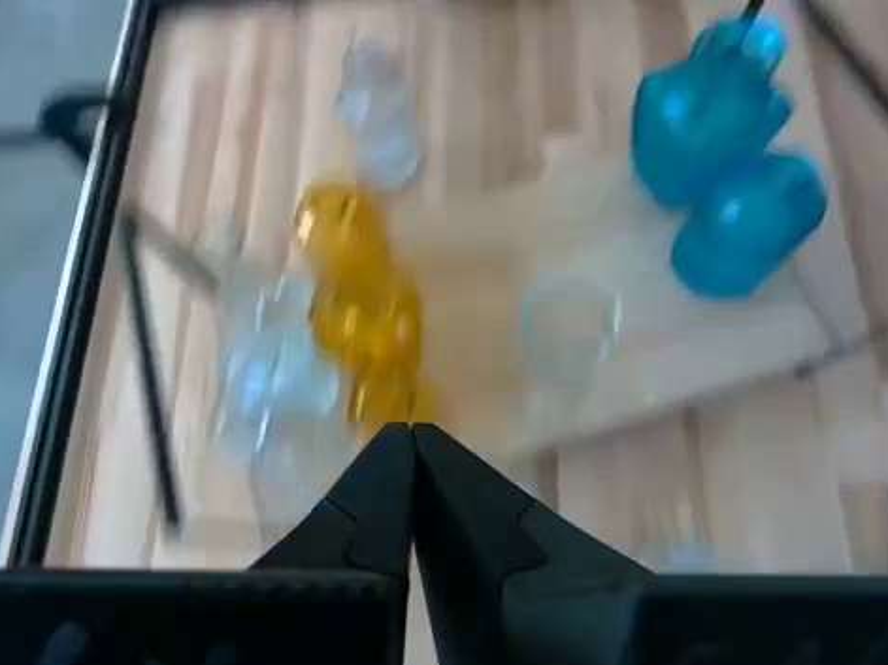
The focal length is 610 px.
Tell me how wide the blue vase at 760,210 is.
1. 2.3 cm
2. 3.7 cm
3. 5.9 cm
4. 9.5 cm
3
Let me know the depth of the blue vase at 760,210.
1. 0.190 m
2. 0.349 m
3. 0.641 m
2
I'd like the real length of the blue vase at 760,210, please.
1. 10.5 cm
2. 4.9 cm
1
